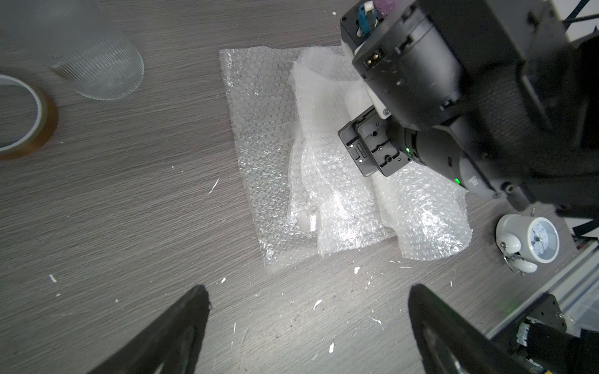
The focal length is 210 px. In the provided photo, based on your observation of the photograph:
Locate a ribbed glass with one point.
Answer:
(97, 64)

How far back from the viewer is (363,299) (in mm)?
321

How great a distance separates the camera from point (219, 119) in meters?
0.303

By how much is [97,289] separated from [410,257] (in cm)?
40.0

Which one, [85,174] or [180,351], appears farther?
[85,174]

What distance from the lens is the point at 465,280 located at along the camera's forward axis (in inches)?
14.81

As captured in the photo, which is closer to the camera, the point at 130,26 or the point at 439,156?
the point at 439,156

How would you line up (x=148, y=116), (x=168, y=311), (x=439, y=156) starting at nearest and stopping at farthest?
(x=168, y=311)
(x=439, y=156)
(x=148, y=116)

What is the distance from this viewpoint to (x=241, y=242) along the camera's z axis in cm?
28.6

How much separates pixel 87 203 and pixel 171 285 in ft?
0.441

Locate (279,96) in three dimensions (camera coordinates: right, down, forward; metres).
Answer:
(-0.041, -0.122, 0.329)

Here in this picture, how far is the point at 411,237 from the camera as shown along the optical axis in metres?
0.297

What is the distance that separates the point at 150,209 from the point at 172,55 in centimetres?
20.6

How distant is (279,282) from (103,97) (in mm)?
320

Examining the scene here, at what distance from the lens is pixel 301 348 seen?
28.6 centimetres

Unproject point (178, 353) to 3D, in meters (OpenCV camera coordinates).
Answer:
(-0.048, 0.062, 0.080)

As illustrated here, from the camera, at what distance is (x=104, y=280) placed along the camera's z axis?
0.240 meters

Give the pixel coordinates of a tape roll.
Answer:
(22, 116)

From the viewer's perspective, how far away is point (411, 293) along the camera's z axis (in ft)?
0.313
